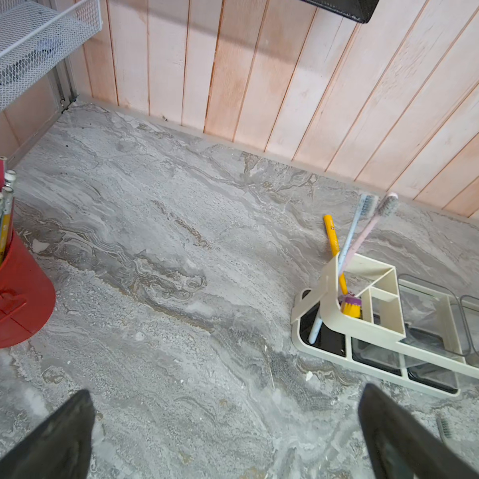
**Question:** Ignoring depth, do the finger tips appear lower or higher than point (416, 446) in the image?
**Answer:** Higher.

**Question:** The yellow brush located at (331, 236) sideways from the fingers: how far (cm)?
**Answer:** Right by 17.4cm.

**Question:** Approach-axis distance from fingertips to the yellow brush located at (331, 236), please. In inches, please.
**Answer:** 13.3in.

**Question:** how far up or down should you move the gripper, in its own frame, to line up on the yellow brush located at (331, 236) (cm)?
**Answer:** Down by 10.0cm.

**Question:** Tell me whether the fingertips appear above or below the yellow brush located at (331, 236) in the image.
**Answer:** Below.

